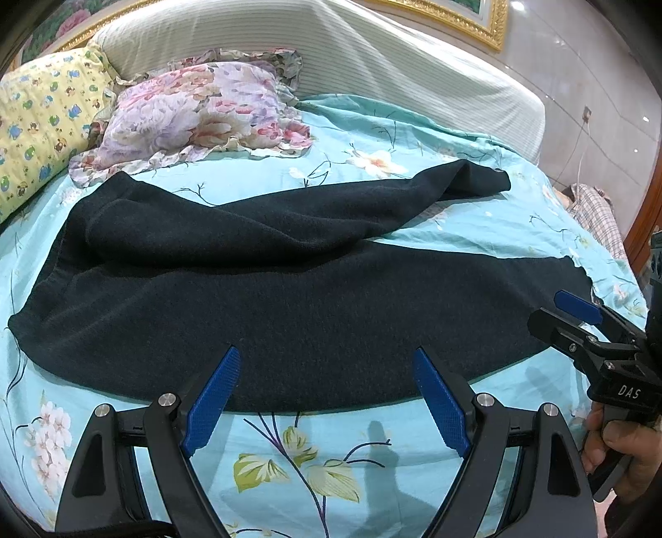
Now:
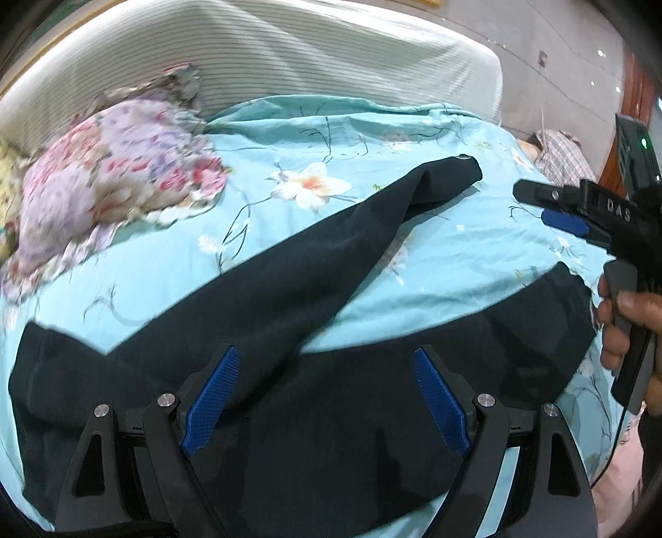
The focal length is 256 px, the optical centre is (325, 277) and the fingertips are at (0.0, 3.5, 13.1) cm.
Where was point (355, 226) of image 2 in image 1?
[412, 183]
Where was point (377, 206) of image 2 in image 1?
[429, 175]
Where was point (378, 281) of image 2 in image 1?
[424, 224]
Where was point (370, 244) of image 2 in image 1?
[423, 195]
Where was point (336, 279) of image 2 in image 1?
[396, 208]
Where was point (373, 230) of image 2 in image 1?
[426, 187]
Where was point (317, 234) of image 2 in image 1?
[383, 183]
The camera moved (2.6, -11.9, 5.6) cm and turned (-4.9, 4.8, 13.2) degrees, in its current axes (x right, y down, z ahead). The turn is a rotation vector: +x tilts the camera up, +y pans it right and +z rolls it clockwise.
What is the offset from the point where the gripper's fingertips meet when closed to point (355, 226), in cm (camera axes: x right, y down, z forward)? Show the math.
Match in image 1: (412, 183)
Lens distortion: too large to triangulate
Depth by eye: about 24.0 cm
Right of the camera = (x - centre x) * depth / focal length = (355 - 325) * 24.0 / 256 = 2.8 cm
Down from the camera = (y - centre y) * depth / focal length = (226 - 277) * 24.0 / 256 = -4.8 cm
From the fingertips = (right, down, depth) - fingertips = (2.8, -4.8, 24.0) - (0.0, 3.5, 13.1) = (2.8, -8.3, 10.9) cm
Would closing now pinch that exact spot? no
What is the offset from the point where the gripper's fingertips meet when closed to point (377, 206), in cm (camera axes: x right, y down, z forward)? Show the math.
Match in image 1: (429, 175)
Lens distortion: too large to triangulate
Depth by eye: about 24.0 cm
Right of the camera: about 5.1 cm
Down from the camera: about -7.0 cm
From the fingertips = (right, down, depth) - fingertips = (5.1, -7.0, 24.0) - (0.0, 3.5, 13.1) = (5.1, -10.5, 10.9) cm
Would closing now pinch that exact spot? no
